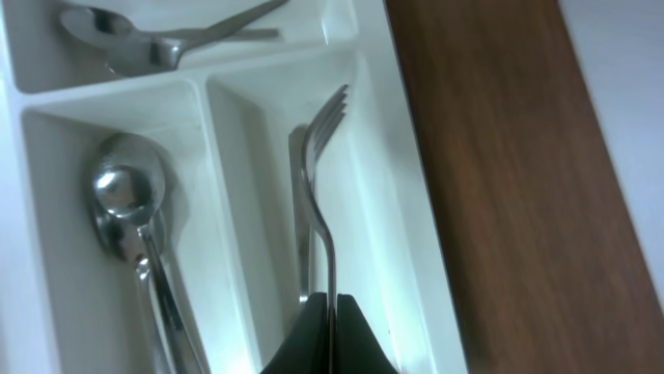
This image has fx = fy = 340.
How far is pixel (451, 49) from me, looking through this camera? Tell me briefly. The camera is separated from pixel (451, 49) by 27.2 centimeters.
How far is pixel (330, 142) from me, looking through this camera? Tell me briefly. The camera is separated from pixel (330, 142) by 25.0 centimeters.
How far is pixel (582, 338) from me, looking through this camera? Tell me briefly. The camera is separated from pixel (582, 338) by 26.1 centimeters.
